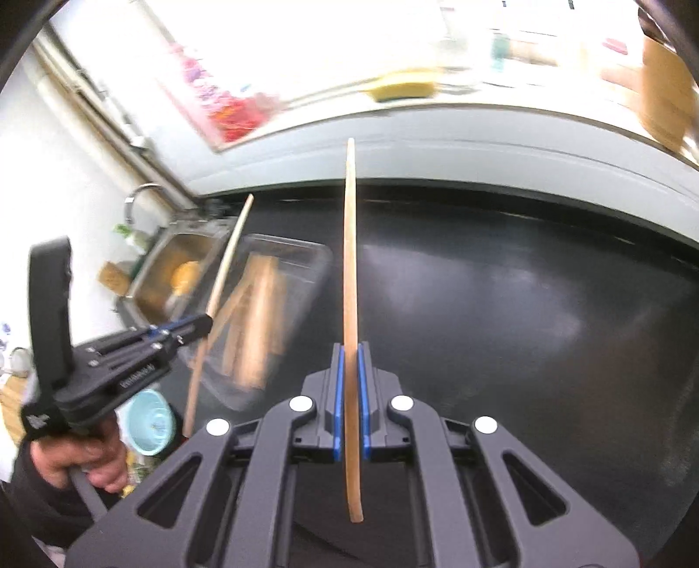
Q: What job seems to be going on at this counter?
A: Someone seems to be using two hand-held grippers to handle thin wooden sticks.
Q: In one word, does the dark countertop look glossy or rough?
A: Glossy
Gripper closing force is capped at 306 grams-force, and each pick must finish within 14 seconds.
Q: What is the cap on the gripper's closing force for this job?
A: The closing force is capped at 306 grams-force.
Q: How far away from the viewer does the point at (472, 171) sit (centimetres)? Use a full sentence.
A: Looking through the camera, the point at (472, 171) is about 34.1 cm away.
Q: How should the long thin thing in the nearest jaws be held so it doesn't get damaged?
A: Grip it gently but firmly near the middle, and avoid bending it so it doesn't snap.
